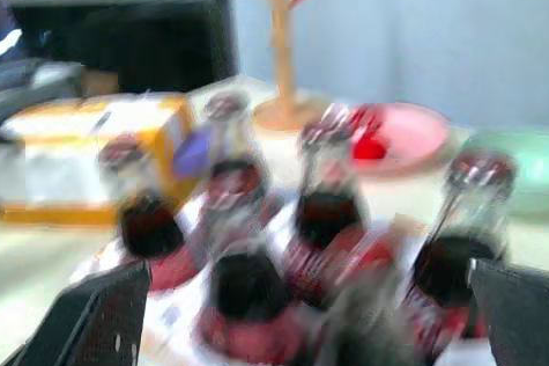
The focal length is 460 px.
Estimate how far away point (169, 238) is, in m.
0.292
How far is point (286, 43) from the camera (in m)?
0.669
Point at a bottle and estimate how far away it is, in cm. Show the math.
Pixel: (480, 182)
Edges: (435, 359), (485, 150)
Span in pixels = √((485 - 435)² + (359 - 150)²) = 215 px
Actual span ≈ 10.5 cm
Depth = focal length × actual span / span in pixels = 460 × 10.5 / 215 = 22.5 cm
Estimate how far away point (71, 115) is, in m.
0.608
